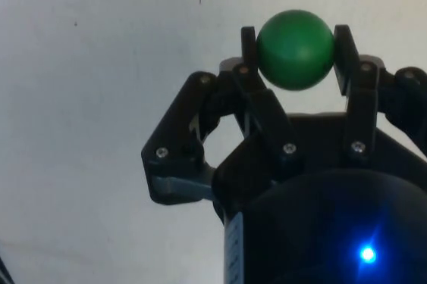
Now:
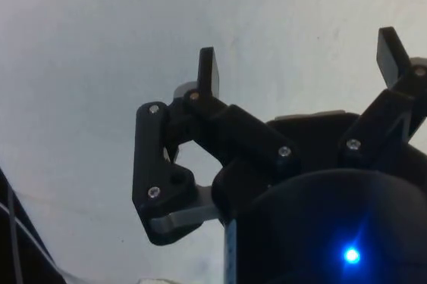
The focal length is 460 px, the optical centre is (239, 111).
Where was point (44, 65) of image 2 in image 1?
[24, 97]
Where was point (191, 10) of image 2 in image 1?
[178, 47]
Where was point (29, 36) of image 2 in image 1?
[11, 69]
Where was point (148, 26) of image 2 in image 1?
[134, 60]
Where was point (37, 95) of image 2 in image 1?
[15, 127]
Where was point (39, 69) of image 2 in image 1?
[19, 101]
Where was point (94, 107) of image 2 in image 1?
[74, 139]
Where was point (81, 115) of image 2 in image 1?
[60, 146]
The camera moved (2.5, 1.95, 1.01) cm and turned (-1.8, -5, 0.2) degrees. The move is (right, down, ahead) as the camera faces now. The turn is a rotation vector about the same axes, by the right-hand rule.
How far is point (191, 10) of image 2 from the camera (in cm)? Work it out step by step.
Same point in image 1: (178, 47)
Lens distortion: small
With the camera's turn undone = (178, 47) rotated by (1.8, 5, -0.2) degrees = (218, 33)
Parallax in x = 218 - 191 = 27 px
Pixels from centre = 218 - 239 = -21 px
Depth = (focal length * move right - pixels from centre * move ahead) / parallax = (460 * 2.5 - (-21) * 1.01) / 27 = (1150 - (-21.21)) / 27 = 1171.21 / 27 = 43.4 cm
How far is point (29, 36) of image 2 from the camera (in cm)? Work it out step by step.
Same point in image 1: (11, 69)
Lens distortion: small
With the camera's turn undone = (11, 69) rotated by (1.8, 5, -0.2) degrees = (58, 57)
Parallax in x = 58 - 29 = 29 px
Pixels from centre = 58 - 239 = -181 px
Depth = (focal length * move right - pixels from centre * move ahead) / parallax = (460 * 2.5 - (-181) * 1.01) / 29 = (1150 - (-182.81)) / 29 = 1332.81 / 29 = 46.0 cm
